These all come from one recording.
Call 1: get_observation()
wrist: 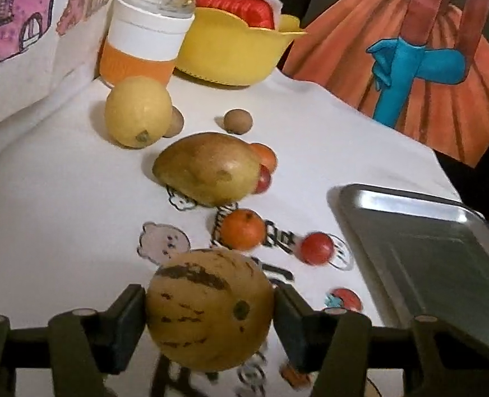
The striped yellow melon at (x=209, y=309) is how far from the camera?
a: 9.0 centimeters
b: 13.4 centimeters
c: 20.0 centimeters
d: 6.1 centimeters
b
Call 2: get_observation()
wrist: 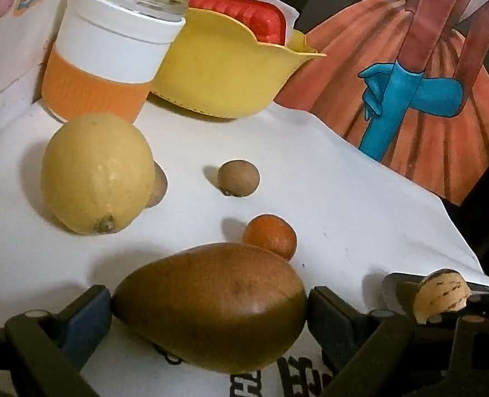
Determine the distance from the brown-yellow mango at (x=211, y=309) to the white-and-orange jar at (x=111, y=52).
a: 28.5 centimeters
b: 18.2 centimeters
b
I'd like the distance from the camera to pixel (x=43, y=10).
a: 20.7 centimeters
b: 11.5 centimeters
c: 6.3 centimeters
a
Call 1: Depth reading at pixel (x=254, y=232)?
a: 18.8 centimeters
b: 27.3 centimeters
b
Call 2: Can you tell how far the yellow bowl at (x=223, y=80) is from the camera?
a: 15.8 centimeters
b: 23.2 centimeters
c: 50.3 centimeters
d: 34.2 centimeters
d
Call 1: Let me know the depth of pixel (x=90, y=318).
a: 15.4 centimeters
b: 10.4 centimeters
b
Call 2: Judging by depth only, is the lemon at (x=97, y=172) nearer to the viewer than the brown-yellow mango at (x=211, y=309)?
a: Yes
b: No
b
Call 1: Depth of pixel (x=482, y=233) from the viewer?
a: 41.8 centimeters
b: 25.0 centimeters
a
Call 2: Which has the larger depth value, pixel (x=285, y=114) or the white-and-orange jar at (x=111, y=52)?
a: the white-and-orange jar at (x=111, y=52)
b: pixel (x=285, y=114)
b
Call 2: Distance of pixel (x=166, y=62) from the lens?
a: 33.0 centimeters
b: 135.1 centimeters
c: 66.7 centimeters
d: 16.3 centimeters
a
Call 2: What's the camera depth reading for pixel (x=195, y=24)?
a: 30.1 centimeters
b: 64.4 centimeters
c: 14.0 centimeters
a
